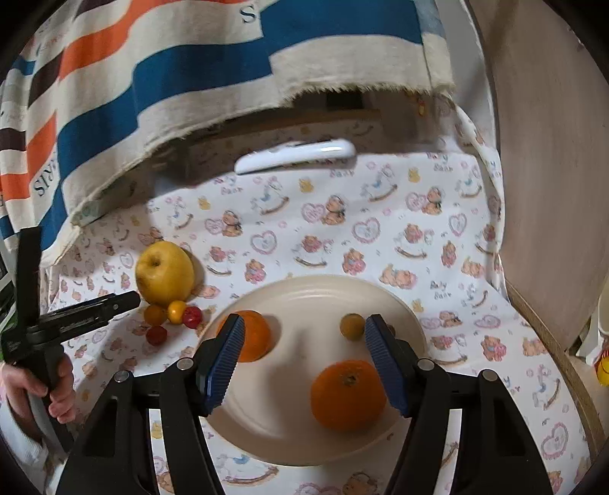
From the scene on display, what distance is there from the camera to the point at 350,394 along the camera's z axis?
11.8cm

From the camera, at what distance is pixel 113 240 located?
1.013 feet

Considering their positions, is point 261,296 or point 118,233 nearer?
point 261,296

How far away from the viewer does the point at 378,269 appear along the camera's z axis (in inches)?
11.49

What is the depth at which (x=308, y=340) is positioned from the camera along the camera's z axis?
20.7cm

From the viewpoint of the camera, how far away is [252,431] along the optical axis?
0.427ft

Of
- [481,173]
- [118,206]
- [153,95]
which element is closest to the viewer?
[153,95]

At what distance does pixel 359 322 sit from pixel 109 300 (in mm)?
244

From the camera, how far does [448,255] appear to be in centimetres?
26.3

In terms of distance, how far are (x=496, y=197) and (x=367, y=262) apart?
20.3 centimetres

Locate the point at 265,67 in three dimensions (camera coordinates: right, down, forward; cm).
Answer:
(-5.1, -24.6, 22.7)

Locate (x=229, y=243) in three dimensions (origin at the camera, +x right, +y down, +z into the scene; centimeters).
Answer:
(-10.2, -1.8, 30.5)

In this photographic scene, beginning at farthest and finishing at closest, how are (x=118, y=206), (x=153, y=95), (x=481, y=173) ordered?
1. (x=118, y=206)
2. (x=481, y=173)
3. (x=153, y=95)

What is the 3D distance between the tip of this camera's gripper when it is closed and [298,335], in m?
0.09

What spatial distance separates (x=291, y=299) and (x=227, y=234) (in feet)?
0.41

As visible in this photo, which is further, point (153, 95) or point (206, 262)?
point (206, 262)

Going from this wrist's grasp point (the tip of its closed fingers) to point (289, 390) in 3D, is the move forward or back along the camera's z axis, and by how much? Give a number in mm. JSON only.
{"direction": "forward", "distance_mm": 35}

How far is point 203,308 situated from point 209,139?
0.964ft

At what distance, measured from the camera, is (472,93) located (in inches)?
8.08

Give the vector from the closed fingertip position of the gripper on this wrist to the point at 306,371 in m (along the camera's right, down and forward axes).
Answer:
(0.000, 0.059, 0.049)

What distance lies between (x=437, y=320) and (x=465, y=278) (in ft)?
0.31

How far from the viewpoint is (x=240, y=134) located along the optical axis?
0.36 m

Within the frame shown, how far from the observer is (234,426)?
13.1 centimetres

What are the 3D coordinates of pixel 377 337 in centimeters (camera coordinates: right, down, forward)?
(3.4, 3.7, 10.1)

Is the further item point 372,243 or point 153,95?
point 372,243

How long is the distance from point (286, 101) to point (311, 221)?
14.4cm

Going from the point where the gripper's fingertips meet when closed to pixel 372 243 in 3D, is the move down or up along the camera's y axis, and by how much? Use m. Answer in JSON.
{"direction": "up", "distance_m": 0.053}
